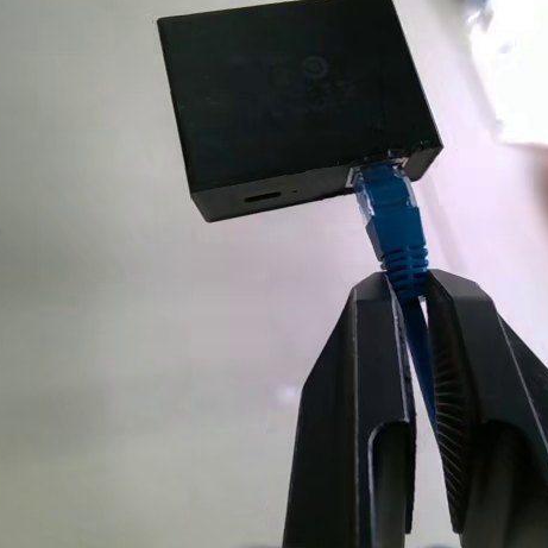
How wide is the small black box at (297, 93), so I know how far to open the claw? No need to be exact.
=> 52 millimetres
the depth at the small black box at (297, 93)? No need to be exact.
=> 98 millimetres
